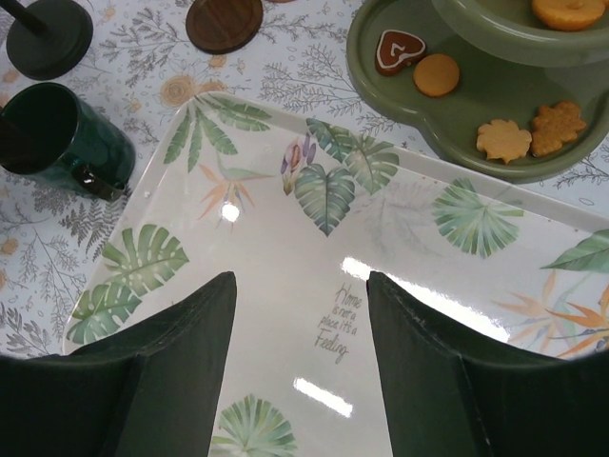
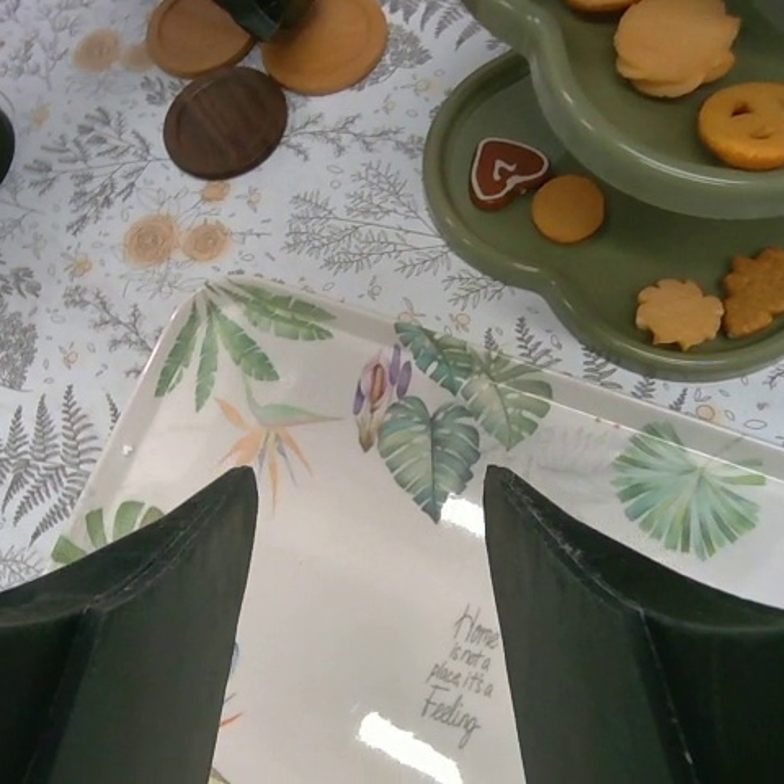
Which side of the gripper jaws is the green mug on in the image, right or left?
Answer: left
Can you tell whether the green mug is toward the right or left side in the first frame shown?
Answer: left
